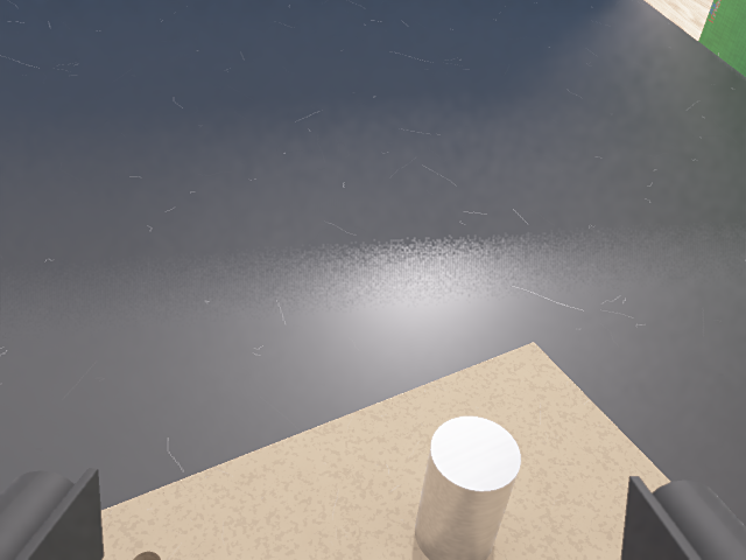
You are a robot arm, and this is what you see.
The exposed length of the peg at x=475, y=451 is 35 mm.
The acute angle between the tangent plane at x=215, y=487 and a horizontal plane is 0 deg.
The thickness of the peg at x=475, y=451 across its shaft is 21 mm.
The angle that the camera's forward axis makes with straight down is 50 deg.
